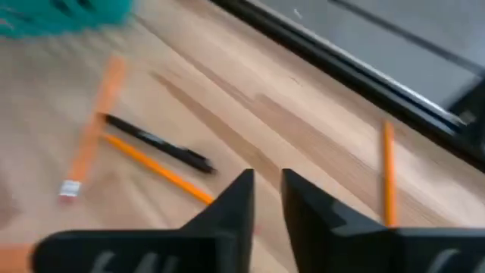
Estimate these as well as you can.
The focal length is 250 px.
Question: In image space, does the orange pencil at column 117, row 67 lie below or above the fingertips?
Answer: above

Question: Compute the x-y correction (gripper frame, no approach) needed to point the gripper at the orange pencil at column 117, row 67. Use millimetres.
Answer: left by 171, up by 30

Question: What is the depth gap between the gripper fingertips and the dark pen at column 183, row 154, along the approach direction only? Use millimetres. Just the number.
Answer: 126

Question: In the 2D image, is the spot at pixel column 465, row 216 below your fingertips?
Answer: yes

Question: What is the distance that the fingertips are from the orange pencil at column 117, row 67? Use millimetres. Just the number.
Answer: 278

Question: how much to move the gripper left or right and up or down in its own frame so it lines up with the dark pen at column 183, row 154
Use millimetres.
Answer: left by 73, down by 46

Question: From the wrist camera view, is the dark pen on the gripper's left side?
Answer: yes

